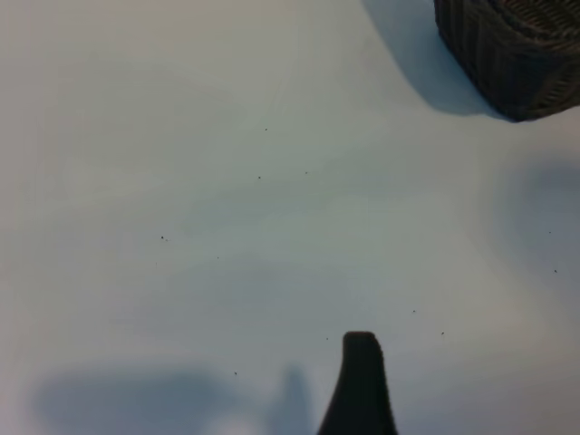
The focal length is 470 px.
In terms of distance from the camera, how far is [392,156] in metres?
0.393

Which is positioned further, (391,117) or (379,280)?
(391,117)

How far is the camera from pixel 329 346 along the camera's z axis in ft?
1.014

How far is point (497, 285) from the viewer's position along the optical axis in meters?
0.335

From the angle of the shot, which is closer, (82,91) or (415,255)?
(415,255)

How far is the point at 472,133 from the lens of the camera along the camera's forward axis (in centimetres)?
40.8

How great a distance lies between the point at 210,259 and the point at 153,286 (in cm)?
4.3

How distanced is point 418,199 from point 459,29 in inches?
6.20

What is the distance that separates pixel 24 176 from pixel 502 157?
0.391 m

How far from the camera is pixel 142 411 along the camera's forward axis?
287mm

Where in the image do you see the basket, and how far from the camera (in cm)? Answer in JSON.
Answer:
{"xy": [512, 54], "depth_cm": 35.2}

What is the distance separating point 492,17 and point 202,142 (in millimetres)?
244

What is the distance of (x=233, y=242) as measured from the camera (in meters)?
0.348

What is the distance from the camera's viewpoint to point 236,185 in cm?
37.6

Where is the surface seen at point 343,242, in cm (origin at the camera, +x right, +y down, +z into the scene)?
(3.5, 2.8, 35.0)

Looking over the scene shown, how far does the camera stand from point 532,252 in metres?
0.349

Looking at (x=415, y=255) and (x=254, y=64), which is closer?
(x=415, y=255)

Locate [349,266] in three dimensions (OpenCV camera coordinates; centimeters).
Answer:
(3.9, 4.5, 33.9)
